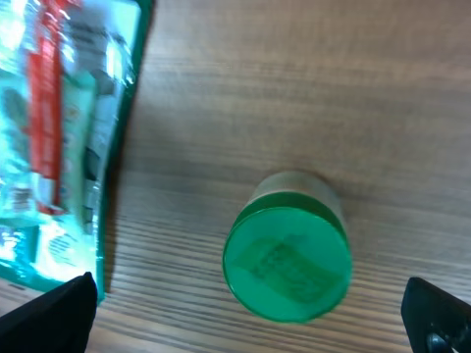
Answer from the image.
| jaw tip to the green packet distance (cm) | 26.8 |
